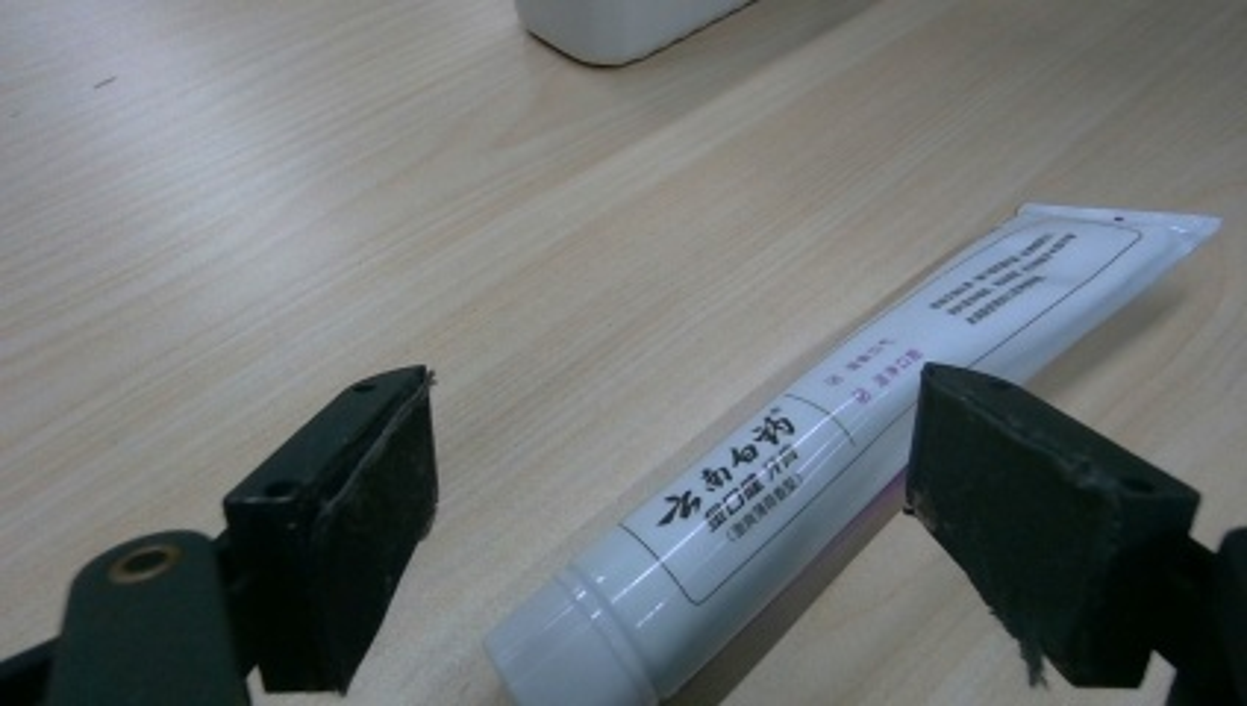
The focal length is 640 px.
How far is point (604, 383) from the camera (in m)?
0.164
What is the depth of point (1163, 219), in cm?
16.2
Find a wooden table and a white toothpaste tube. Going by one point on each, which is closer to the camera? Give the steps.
Wooden table: pixel (366, 222), depth ≈ 20.2 cm
White toothpaste tube: pixel (822, 486), depth ≈ 12.1 cm
Depths: 12.1 < 20.2
Closer: white toothpaste tube
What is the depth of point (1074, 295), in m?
0.148
